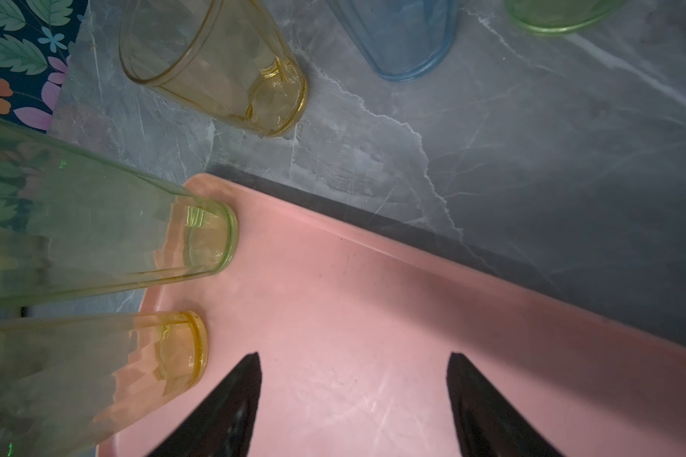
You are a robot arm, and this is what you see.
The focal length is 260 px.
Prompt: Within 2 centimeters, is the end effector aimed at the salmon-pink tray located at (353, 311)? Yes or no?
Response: No

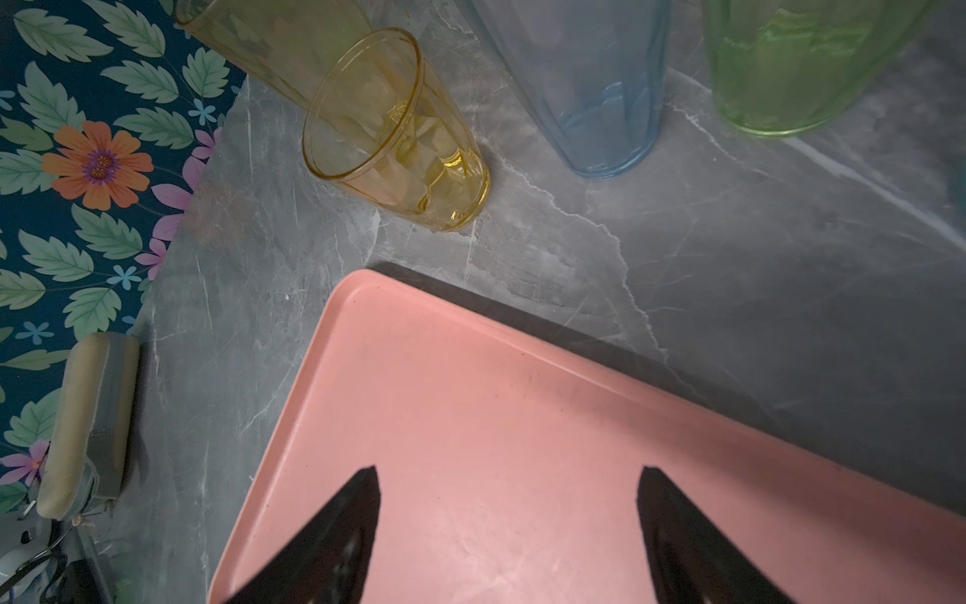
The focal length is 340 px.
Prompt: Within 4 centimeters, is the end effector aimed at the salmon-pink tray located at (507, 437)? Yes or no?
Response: No

